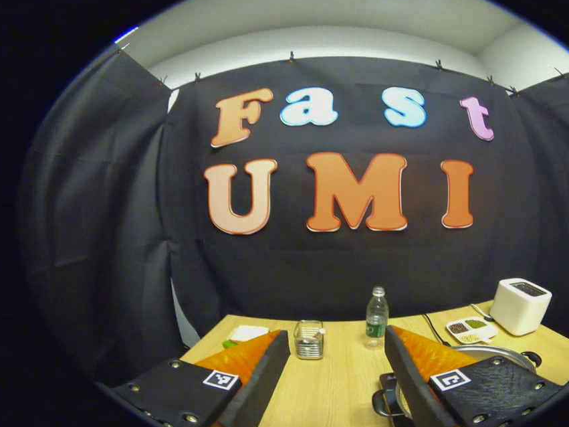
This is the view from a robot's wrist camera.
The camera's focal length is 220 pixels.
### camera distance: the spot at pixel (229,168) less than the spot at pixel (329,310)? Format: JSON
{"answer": false}

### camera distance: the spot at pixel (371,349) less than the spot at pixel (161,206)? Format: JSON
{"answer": true}

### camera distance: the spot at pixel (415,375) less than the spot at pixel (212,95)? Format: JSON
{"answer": true}

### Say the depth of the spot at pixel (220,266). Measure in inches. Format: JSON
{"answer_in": 32.8}

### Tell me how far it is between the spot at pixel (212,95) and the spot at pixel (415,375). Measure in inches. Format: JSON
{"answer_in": 44.7}

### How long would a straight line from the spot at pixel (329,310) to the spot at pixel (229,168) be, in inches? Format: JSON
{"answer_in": 28.3}

